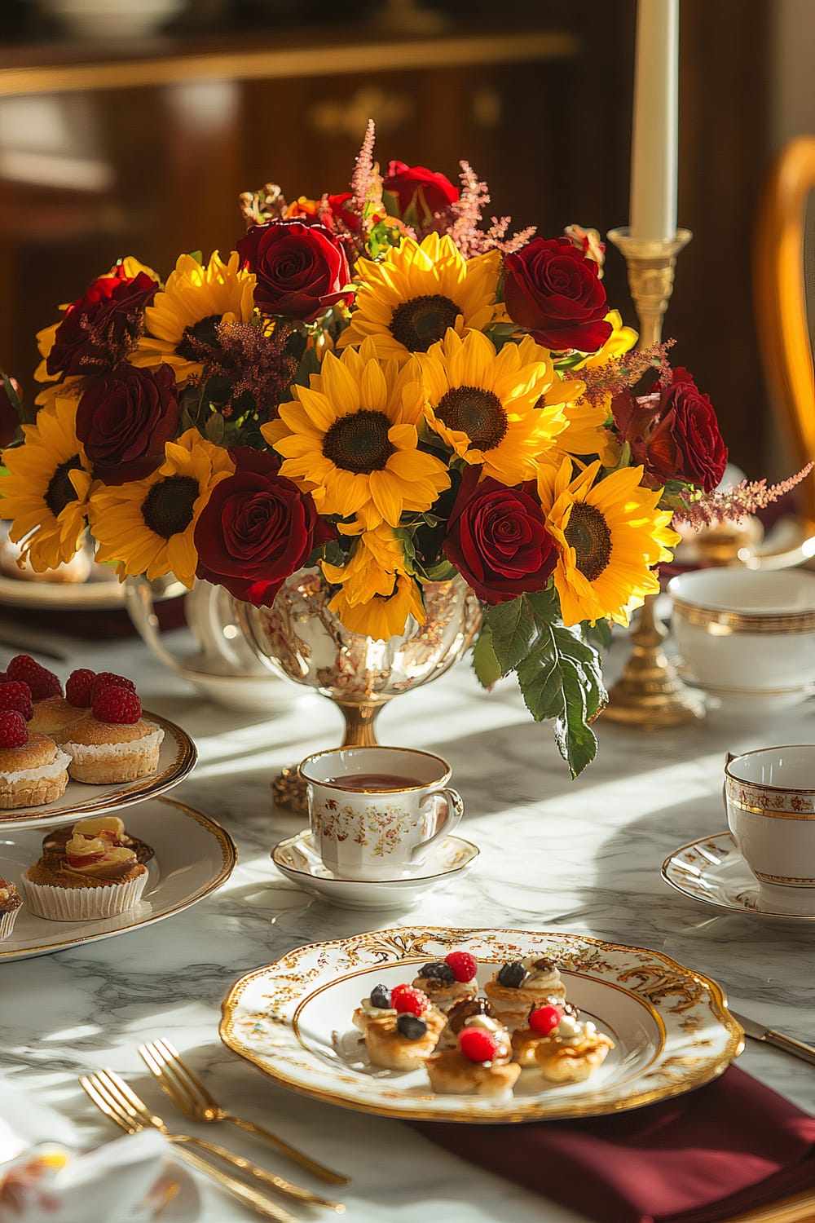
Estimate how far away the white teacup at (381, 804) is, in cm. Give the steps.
Edges: (309, 813), (463, 813)
Physical size ≈ 8.4 cm
Size in pixels = 463 - 309 = 154 px
Focal length ≈ 3140 px
Depth = focal length * physical size / size in pixels = 3140 * 8.4 / 154 = 171.3 cm
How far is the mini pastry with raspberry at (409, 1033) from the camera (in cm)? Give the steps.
Edges: (403, 984), (404, 1072)
Physical size ≈ 4.3 cm
Size in pixels = sqrt((404 - 403)^2 + (1072 - 984)^2) = 88 px
Depth = focal length * physical size / size in pixels = 3140 * 4.3 / 88 = 153.4 cm
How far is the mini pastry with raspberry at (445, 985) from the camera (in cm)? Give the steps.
Edges: (414, 987), (471, 954)
Physical size ≈ 3.3 cm
Size in pixels = sqrt((471 - 414)^2 + (987 - 954)^2) = 66 px
Depth = focal length * physical size / size in pixels = 3140 * 3.3 / 66 = 157.0 cm
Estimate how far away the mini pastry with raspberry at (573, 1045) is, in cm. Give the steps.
Edges: (592, 1023), (545, 1078)
Physical size ≈ 3.5 cm
Size in pixels = sqrt((592 - 545)^2 + (1078 - 1023)^2) = 72 px
Depth = focal length * physical size / size in pixels = 3140 * 3.5 / 72 = 152.6 cm
